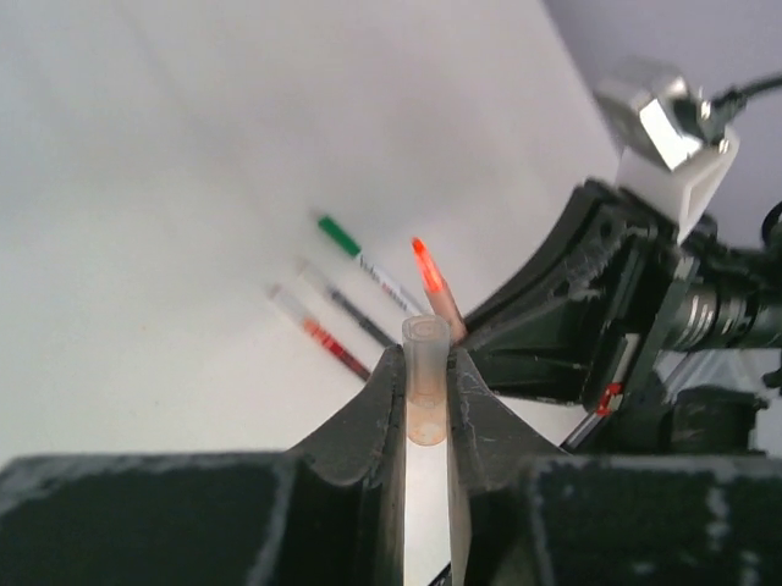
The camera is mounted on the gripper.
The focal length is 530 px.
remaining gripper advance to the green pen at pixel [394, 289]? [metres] The green pen at pixel [394, 289] lies ahead of the gripper tips, along the gripper axis, by 0.209 m.
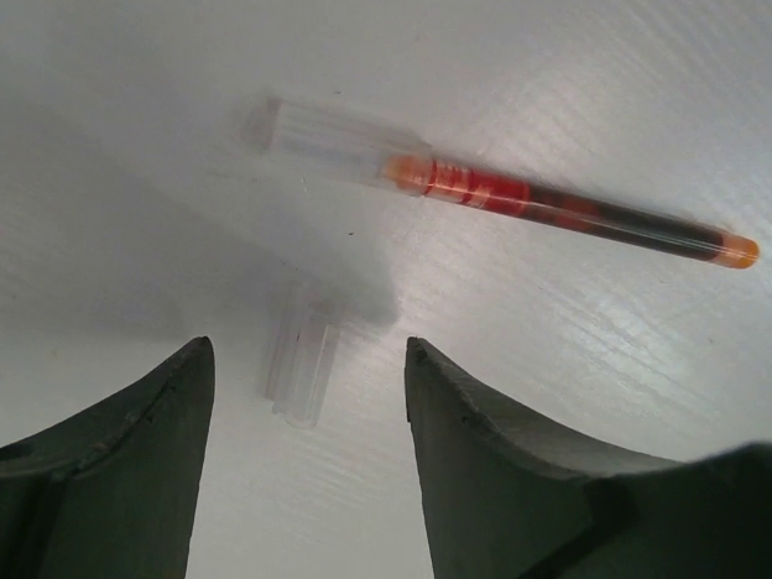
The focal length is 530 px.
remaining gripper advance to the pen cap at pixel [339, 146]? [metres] The pen cap at pixel [339, 146] lies ahead of the gripper tips, along the gripper axis, by 0.032 m.
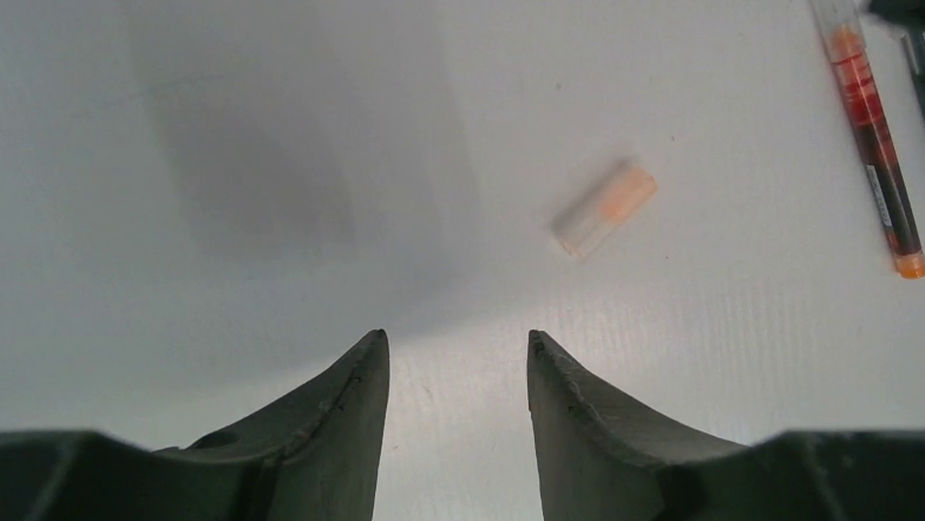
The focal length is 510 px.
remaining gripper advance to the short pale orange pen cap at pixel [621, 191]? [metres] The short pale orange pen cap at pixel [621, 191] lies ahead of the gripper tips, along the gripper axis, by 0.065 m.
